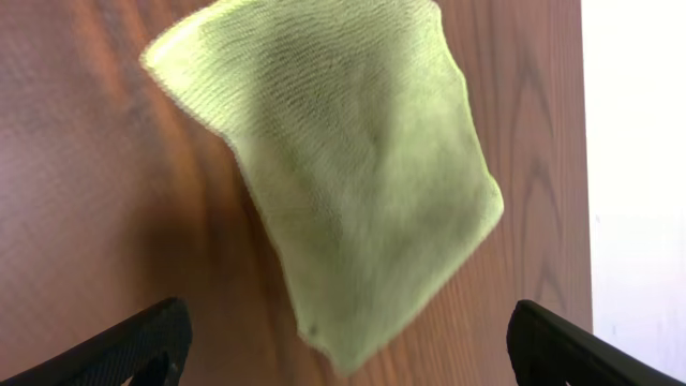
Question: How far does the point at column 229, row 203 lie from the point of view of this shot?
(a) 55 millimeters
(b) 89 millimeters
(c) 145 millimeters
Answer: (c) 145 millimeters

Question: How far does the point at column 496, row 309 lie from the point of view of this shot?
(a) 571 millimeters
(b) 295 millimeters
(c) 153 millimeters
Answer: (b) 295 millimeters

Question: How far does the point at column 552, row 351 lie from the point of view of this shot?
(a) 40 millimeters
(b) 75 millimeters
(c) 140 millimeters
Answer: (b) 75 millimeters

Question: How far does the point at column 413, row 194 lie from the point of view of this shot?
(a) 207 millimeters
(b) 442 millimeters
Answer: (a) 207 millimeters

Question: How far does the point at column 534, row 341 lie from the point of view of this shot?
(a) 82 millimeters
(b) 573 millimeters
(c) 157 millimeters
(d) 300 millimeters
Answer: (a) 82 millimeters

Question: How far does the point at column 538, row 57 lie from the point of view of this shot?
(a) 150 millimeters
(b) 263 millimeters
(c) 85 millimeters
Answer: (b) 263 millimeters

